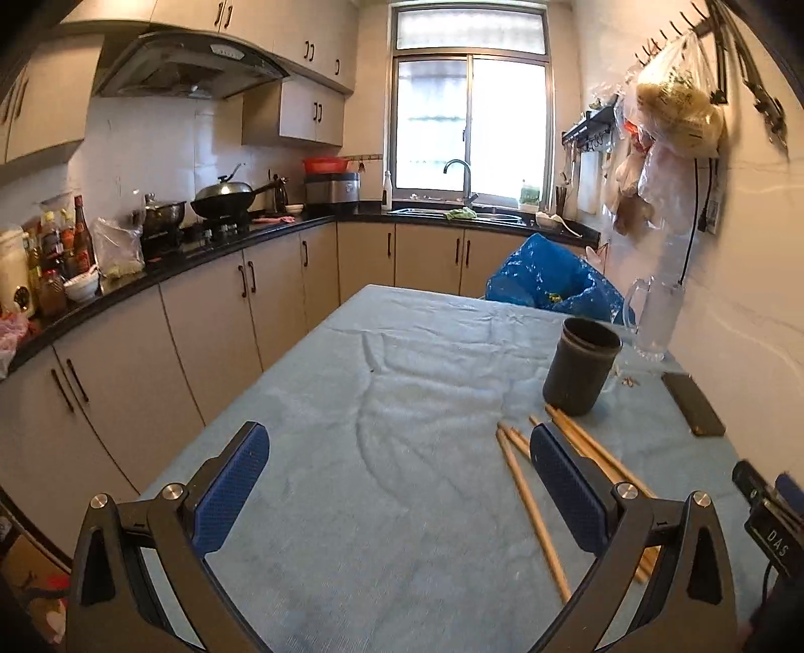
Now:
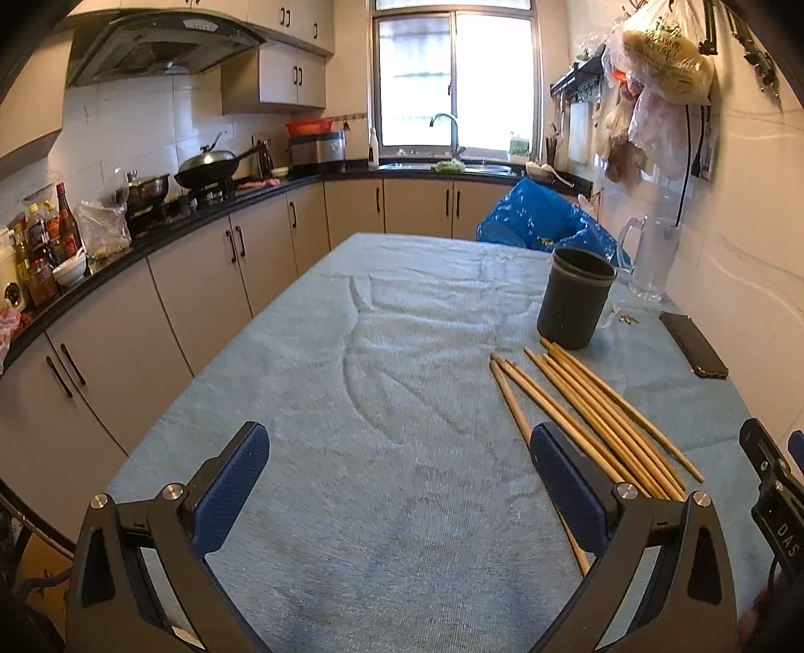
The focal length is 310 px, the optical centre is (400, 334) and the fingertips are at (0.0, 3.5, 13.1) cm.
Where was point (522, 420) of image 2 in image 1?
[524, 487]
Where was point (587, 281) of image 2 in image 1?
[593, 354]
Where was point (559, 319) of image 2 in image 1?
[564, 388]
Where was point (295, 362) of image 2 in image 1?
[308, 421]
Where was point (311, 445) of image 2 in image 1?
[322, 507]
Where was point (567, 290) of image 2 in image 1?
[573, 362]
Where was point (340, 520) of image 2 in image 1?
[349, 580]
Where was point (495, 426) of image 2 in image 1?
[499, 494]
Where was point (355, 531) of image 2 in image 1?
[363, 589]
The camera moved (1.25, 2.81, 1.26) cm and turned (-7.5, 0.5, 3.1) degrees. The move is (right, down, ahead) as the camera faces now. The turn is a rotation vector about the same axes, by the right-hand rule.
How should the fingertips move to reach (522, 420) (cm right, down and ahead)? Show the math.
In image 1: (524, 487)
Lens distortion: too large to triangulate
Estimated depth ≈ 24.5 cm
Right of the camera ≈ 10.5 cm
Down from the camera ≈ 7.4 cm
From the fingertips = (right, down, depth) - fingertips = (10.5, 7.4, 24.5) - (0.0, 3.5, 13.1) = (10.5, 3.9, 11.4) cm
Would closing now pinch that exact spot? no
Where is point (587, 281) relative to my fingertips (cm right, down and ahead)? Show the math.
In image 1: (593, 354)
Lens distortion: too large to triangulate
Estimated depth ≈ 27.8 cm
Right of the camera ≈ 19.6 cm
Down from the camera ≈ -5.6 cm
From the fingertips = (right, down, depth) - fingertips = (19.6, -5.6, 27.8) - (0.0, 3.5, 13.1) = (19.6, -9.1, 14.7) cm
Would closing now pinch that exact spot? no
